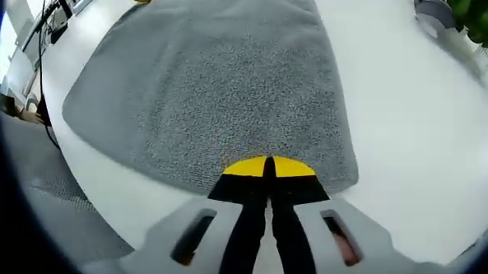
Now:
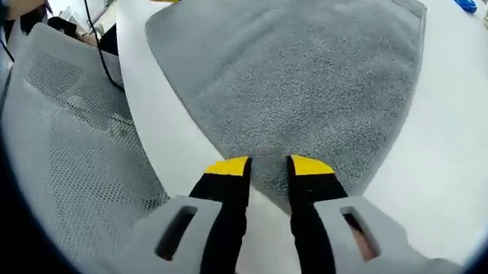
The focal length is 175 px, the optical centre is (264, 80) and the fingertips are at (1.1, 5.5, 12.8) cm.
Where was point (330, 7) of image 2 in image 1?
[221, 15]
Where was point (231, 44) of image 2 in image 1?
[150, 91]
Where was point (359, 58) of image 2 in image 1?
[270, 44]
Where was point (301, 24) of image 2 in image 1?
[205, 41]
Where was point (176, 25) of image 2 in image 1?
[90, 96]
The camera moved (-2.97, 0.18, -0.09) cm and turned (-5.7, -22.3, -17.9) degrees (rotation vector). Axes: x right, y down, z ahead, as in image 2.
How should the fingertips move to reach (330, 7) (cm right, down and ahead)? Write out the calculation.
In image 1: (221, 15)
Lens distortion: too large to triangulate
Depth ~ 19.9 cm
Right of the camera ~ 8.5 cm
Down from the camera ~ -9.4 cm
Offset = (right, down, depth) - fingertips = (8.5, -9.4, 19.9) - (1.1, 5.5, 12.8) = (7.4, -14.9, 7.1) cm
Between the fingers? no
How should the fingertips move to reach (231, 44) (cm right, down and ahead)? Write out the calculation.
In image 1: (150, 91)
Lens distortion: too large to triangulate
Depth ~ 18.7 cm
Right of the camera ~ -3.6 cm
Down from the camera ~ -4.0 cm
Offset = (right, down, depth) - fingertips = (-3.6, -4.0, 18.7) - (1.1, 5.5, 12.8) = (-4.7, -9.5, 5.9) cm
Between the fingers? no
